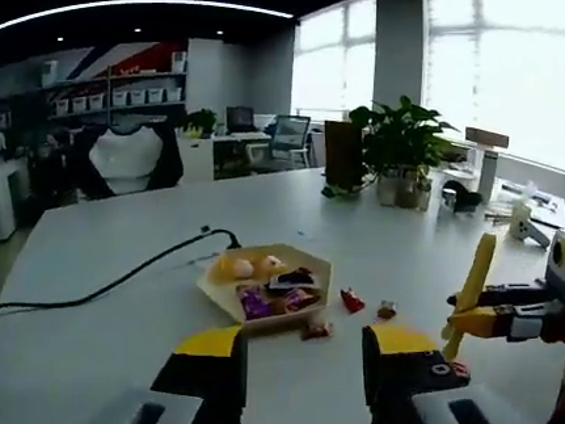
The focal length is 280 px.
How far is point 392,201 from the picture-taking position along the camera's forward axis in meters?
0.845

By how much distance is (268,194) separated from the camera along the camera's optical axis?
37.14 inches

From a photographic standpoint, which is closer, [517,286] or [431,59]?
[517,286]

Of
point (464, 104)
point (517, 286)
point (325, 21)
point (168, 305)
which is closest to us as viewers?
point (517, 286)

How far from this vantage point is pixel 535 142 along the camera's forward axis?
1448 mm

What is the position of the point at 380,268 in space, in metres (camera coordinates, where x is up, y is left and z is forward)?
(-0.110, -0.188, 0.500)

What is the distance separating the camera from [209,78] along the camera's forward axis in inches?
178.94

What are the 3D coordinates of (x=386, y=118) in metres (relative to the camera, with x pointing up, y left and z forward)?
(0.324, -0.355, 0.870)

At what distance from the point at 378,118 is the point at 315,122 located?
2.948 m

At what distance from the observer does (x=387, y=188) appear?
846 mm

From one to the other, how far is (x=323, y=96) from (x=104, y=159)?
3212mm

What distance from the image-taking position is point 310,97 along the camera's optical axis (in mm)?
3756

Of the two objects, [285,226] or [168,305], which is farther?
[285,226]

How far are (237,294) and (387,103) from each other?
2.792 m

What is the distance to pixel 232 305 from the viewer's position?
1.261ft

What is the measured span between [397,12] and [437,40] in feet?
1.869

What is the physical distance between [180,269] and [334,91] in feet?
11.199

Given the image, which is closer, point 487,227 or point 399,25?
point 487,227

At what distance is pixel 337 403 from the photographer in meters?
0.237

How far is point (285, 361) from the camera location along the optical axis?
0.298 meters

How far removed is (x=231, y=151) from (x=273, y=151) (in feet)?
3.902

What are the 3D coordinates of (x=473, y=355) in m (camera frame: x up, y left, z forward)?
(-0.196, -0.251, 0.267)

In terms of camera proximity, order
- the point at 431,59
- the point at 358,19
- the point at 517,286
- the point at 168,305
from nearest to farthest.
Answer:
the point at 517,286
the point at 168,305
the point at 431,59
the point at 358,19
